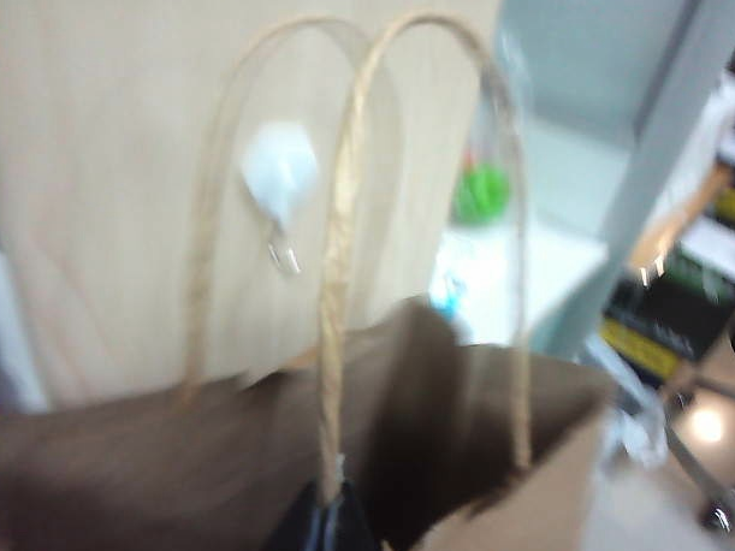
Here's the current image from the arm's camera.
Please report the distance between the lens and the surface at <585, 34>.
27.2in.

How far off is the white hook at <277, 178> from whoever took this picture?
7.8in.

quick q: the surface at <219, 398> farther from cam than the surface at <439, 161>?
No.

